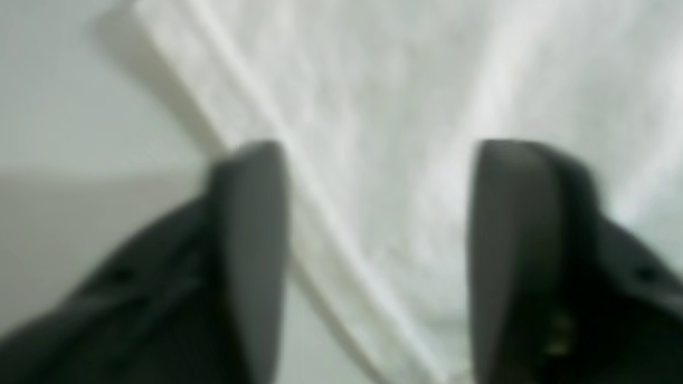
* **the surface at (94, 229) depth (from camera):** 183 millimetres.
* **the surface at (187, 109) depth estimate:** 174 millimetres.
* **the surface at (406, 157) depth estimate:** 169 millimetres.
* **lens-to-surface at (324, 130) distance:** 170 millimetres.
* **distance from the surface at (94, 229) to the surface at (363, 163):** 81 millimetres.
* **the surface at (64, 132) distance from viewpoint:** 179 millimetres.
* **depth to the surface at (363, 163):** 170 millimetres.
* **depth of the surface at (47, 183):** 182 millimetres.
